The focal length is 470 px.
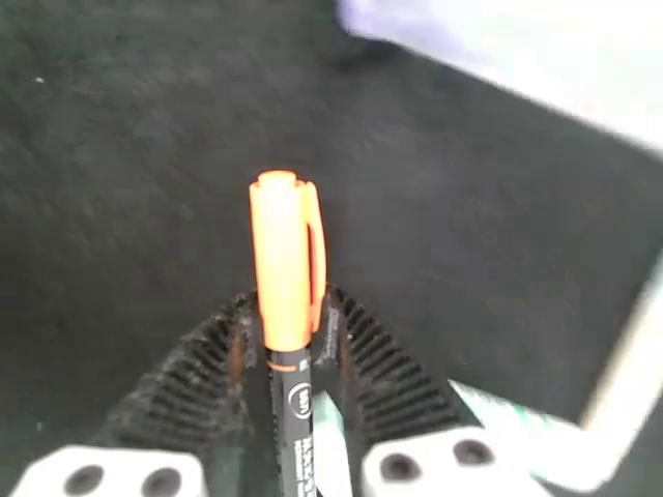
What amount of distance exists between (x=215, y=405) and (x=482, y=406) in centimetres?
10.6

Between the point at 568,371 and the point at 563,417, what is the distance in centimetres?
2.0

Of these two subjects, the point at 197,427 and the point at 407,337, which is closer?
the point at 197,427

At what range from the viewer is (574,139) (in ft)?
0.444

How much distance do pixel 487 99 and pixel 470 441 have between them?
8.9 cm

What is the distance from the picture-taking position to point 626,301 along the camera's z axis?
0.156 meters

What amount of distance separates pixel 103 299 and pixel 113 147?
44mm

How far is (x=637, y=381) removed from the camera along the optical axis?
0.166 meters

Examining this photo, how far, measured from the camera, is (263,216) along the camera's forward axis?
0.364 feet

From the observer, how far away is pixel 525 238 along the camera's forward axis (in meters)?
0.144

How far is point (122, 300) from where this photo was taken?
0.135 meters

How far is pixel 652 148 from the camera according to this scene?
5.48 inches

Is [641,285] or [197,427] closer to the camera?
[197,427]

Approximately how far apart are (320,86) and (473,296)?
7.9cm

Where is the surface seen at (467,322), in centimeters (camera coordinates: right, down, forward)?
(4.6, 2.5, 15.1)

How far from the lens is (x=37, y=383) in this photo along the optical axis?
0.140m

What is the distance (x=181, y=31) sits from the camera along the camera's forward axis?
0.115 meters

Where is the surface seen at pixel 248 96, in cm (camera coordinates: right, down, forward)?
(-2.0, -3.8, 12.2)

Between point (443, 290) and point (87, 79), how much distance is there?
0.114 meters

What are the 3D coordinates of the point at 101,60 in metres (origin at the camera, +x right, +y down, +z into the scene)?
(-0.055, -0.044, 0.115)
